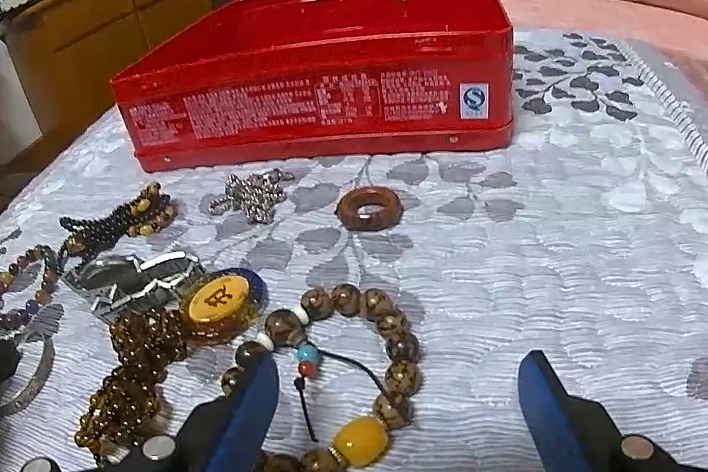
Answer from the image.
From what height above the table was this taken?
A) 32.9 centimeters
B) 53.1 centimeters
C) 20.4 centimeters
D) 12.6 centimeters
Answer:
D
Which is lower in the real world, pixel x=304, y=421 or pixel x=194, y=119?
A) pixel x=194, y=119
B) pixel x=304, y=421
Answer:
B
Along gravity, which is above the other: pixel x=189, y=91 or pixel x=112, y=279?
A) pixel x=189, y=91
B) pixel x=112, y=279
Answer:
A
